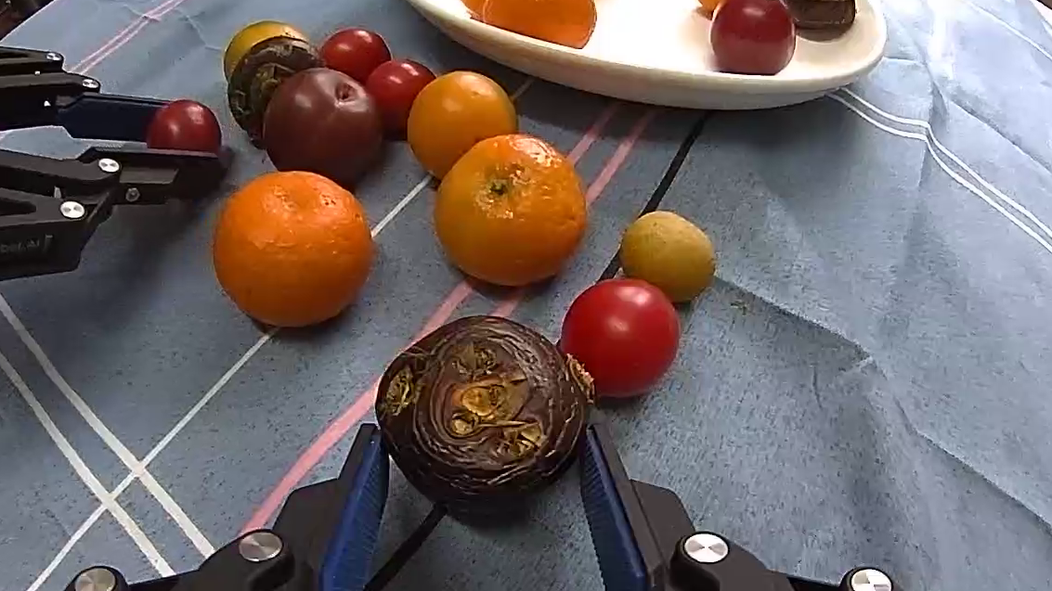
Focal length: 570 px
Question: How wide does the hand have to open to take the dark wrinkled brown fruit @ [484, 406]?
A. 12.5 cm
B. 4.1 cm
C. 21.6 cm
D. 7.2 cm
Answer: B

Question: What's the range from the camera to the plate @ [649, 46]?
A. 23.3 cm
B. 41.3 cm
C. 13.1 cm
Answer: A

